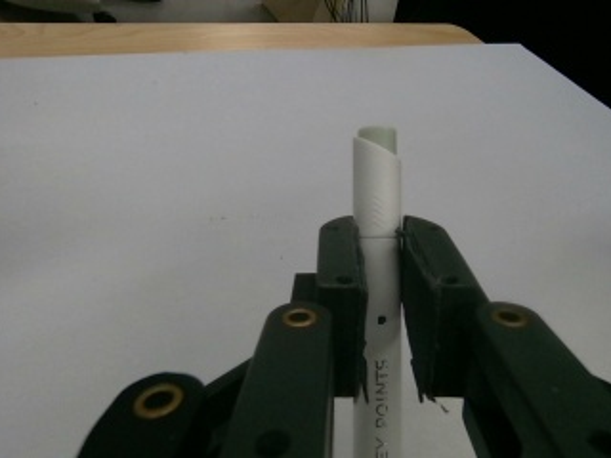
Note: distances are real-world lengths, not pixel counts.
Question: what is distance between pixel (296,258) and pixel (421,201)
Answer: About 0.097 m

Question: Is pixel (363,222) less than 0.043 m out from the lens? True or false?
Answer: False

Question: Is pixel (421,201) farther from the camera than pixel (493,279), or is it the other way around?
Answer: Pixel (421,201)

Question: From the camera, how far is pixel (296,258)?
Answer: About 0.214 m

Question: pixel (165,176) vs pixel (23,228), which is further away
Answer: Pixel (165,176)

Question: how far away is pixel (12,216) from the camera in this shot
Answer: About 0.204 m

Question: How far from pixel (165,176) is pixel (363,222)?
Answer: About 0.170 m

